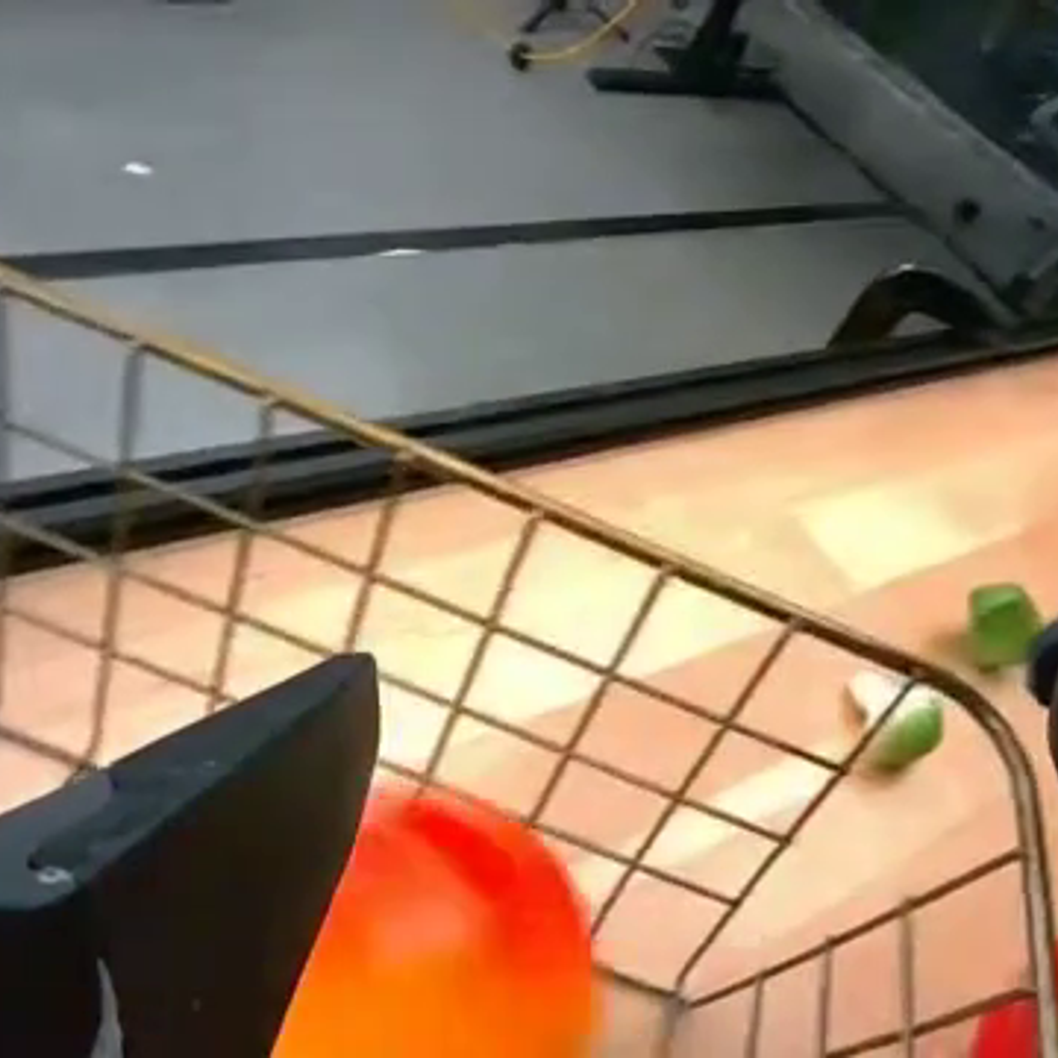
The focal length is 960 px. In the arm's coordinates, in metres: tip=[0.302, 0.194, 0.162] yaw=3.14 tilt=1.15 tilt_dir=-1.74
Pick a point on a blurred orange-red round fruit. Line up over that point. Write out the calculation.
Blurred orange-red round fruit: at (433, 927)
Where the gripper would land: (497, 961)
Offset right in the image ≈ -0.013 m
Offset up in the image ≈ 0.004 m
Image right, in the arm's axes = (cos(yaw), sin(yaw)) = (cos(3.14), sin(3.14)) = (-1.000, 0.002)
Image up, in the arm's axes = (-sin(yaw), cos(yaw)) = (-0.002, -1.000)
Move = offset right × image right + offset up × image up = -0.013 × (-1.000, 0.002) + 0.004 × (-0.002, -1.000) = (0.013, -0.004) m
Goal = tip + move = (0.302, 0.194) + (0.013, -0.004) = (0.315, 0.190) m
Distance to move = √(0.013² + (-0.004)²) = 0.014 m
Lined up before moving (within 0.02 m)? 0.014 < 0.02, so yes
